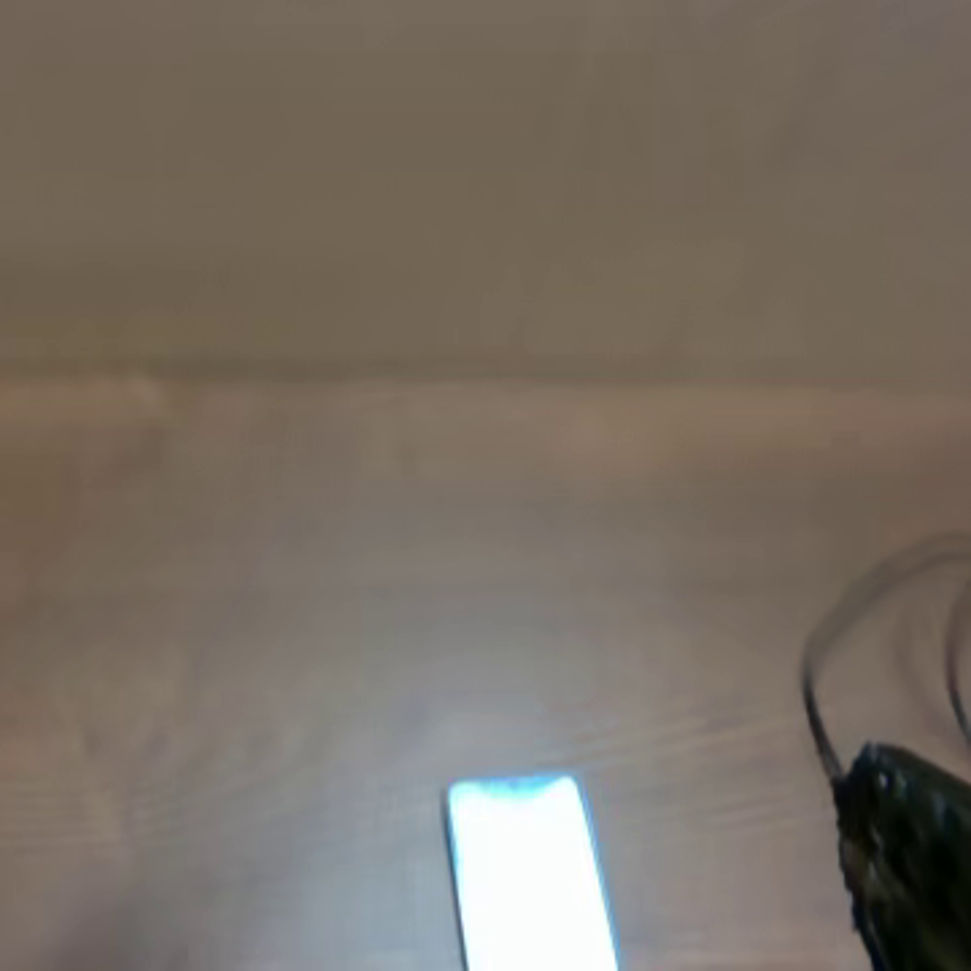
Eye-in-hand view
Q1. gripper pushed 0.2 m where it points... still short of the phone at 527,872?
[a] No
[b] Yes
A1. b

Q2. Relative to the gripper, is the phone at 527,872 on the left?
[a] No
[b] Yes
A2. a

Q3. in gripper-cam coordinates, is the phone at 527,872 an up move or a down move?
[a] up
[b] down
A3. b

